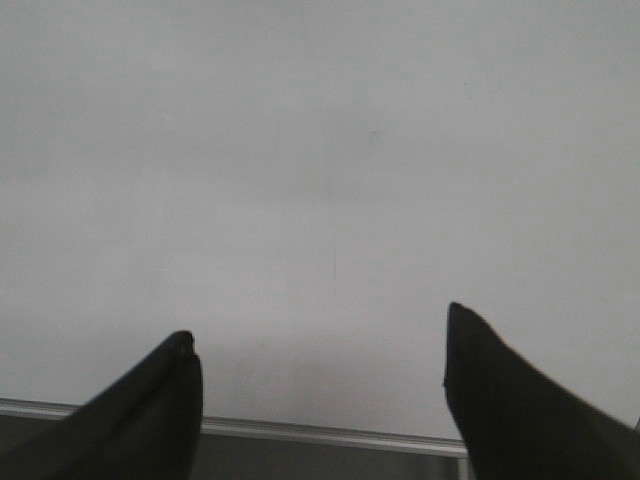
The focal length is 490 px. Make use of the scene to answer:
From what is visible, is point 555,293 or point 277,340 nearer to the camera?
point 555,293

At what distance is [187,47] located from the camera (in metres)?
0.271

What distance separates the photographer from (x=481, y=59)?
26.5cm

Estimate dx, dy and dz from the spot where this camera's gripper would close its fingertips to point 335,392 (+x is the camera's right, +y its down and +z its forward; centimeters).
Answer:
(1.1, 9.6, 26.9)

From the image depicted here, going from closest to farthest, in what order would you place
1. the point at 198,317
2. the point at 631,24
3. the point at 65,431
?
the point at 65,431 → the point at 631,24 → the point at 198,317

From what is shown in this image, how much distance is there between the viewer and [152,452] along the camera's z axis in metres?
0.086

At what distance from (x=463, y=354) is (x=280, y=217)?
223 millimetres

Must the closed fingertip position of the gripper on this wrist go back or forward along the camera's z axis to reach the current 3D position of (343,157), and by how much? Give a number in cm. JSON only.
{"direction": "forward", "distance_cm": 17.9}

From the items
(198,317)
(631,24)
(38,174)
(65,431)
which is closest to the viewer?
(65,431)

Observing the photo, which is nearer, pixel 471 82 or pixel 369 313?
pixel 471 82

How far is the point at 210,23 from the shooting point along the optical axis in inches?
10.43

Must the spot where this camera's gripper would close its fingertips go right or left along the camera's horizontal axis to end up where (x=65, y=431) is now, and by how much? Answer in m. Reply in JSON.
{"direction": "left", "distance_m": 0.040}

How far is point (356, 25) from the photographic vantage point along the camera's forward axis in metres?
0.261

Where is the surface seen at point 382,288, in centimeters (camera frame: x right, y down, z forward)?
(4.5, 4.1, 33.7)

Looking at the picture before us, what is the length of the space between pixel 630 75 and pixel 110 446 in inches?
11.69

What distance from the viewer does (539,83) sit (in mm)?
268

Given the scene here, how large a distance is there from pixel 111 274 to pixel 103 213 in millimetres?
48

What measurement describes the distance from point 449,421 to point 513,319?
107 millimetres

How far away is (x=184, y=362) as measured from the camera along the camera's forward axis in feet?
0.332

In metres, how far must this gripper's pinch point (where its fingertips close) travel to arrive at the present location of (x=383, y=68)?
0.197

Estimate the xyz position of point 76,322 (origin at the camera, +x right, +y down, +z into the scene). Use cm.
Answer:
(-17.8, 7.0, 36.8)

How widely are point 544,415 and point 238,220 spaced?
0.858 ft

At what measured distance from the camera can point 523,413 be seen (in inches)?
3.08

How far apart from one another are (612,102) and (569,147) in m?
0.031

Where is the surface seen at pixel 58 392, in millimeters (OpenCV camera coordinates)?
(-210, 133, 403)

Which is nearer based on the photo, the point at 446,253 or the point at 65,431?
the point at 65,431

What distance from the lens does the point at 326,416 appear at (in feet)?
1.304
